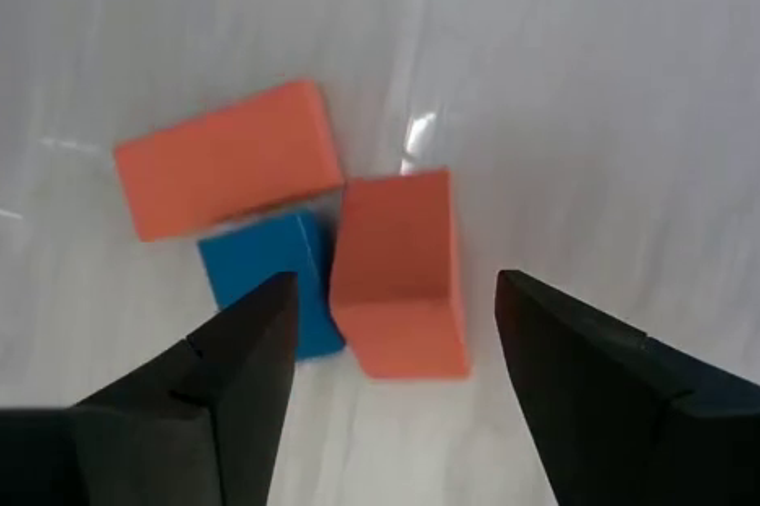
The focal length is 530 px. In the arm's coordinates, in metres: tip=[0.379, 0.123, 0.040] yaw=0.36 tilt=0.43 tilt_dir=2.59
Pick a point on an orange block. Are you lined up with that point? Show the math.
Orange block: at (399, 295)
Where the gripper would land: (416, 298)
Offset right in the picture ≈ -0.003 m
Offset up in the picture ≈ 0.000 m
Picture right, in the arm's axes = (cos(yaw), sin(yaw)) = (cos(0.36), sin(0.36)) = (0.936, 0.352)
Picture up, in the arm's axes = (-sin(yaw), cos(yaw)) = (-0.352, 0.936)
Move = offset right · picture right + offset up · picture up = -0.003 · (0.936, 0.352) + 0.000 · (-0.352, 0.936) = (-0.003, -0.001) m
Target = tip + move = (0.379, 0.123) + (-0.003, -0.001) = (0.376, 0.122) m
Length of the move = √((-0.003)² + (-0.001)²) = 0.003 m
Lined up (within 0.02 m)? 0.003 < 0.02, so yes
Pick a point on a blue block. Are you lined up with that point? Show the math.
Blue block: at (262, 253)
Where the gripper would land: (416, 298)
Offset right in the picture ≈ -0.039 m
Offset up in the picture ≈ 0.008 m
Picture right, in the arm's axes = (cos(yaw), sin(yaw)) = (cos(0.36), sin(0.36)) = (0.936, 0.352)
Picture up, in the arm's axes = (-sin(yaw), cos(yaw)) = (-0.352, 0.936)
Move = offset right · picture right + offset up · picture up = -0.039 · (0.936, 0.352) + 0.008 · (-0.352, 0.936) = (-0.039, -0.006) m
Target = tip + move = (0.379, 0.123) + (-0.039, -0.006) = (0.340, 0.117) m
Length of the move = √((-0.039)² + (-0.006)²) = 0.039 m
Lined up (within 0.02 m)? 0.039 ≥ 0.02, so no
